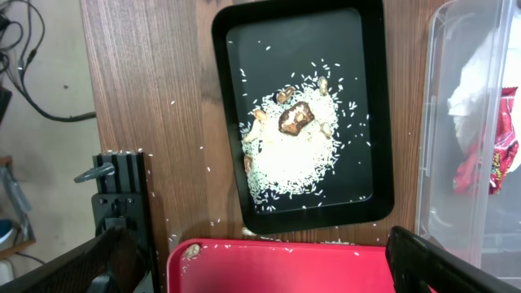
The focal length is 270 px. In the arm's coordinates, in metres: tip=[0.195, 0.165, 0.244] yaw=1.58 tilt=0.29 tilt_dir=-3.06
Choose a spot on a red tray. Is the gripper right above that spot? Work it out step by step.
Red tray: at (238, 265)
Where the gripper would land: (264, 141)
Gap right in the image ≈ -0.036 m
Gap up in the image ≈ -0.182 m
Image right, in the arm's axes = (cos(yaw), sin(yaw)) = (cos(1.58), sin(1.58)) = (-0.009, 1.000)
Image up, in the arm's axes = (-sin(yaw), cos(yaw)) = (-1.000, -0.009)
Move = gap right × image right + gap up × image up = -0.036 × (-0.009, 1.000) + (-0.182) × (-1.000, -0.009) = (0.182, -0.034) m
Target = tip + move = (0.195, 0.165) + (0.182, -0.034) = (0.377, 0.131) m
Distance to move = √(0.182² + (-0.034)²) = 0.185 m
Lined up (within 0.02 m)? 0.185 ≥ 0.02, so no
